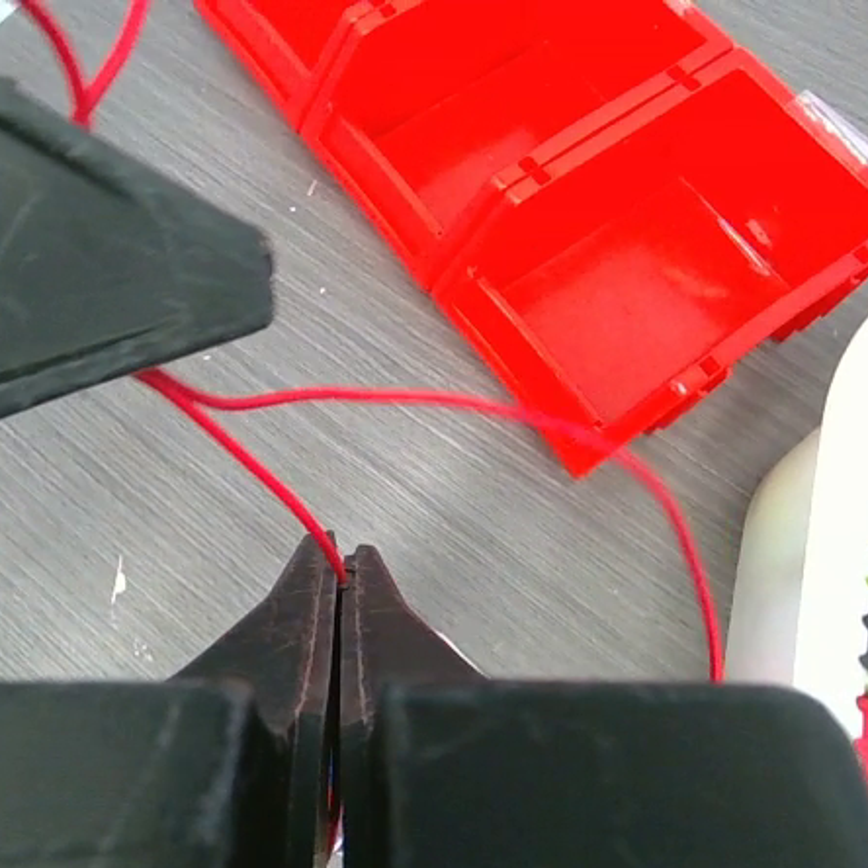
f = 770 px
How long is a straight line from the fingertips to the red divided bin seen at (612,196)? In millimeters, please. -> about 320 millimeters
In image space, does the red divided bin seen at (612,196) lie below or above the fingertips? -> above
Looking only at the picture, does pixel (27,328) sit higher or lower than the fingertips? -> higher
